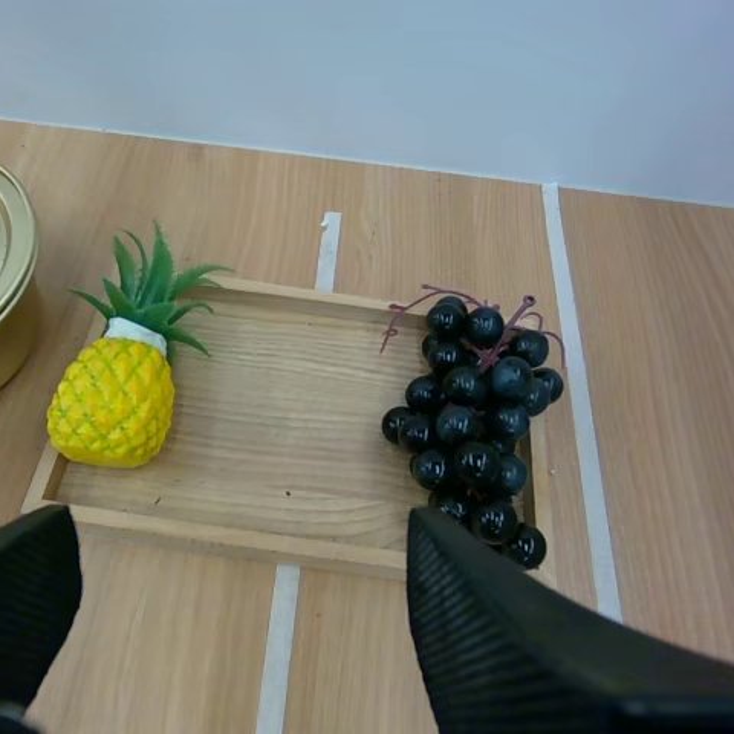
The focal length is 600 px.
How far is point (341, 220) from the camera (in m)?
0.428
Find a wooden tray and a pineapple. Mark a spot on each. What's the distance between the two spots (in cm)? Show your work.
Wooden tray: pixel (277, 470), depth ≈ 32.0 cm
Pineapple: pixel (110, 412), depth ≈ 27.1 cm
Gap in the image plane ≈ 8.1 cm
Depth gap = 32.0 - 27.1 = 4.9 cm
Straight-line distance = sqrt(gap in the image plane^2 + depth gap^2) = sqrt(8.1^2 + 4.9^2) = 9.5 cm
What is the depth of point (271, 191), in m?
0.439
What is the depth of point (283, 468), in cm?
32.1
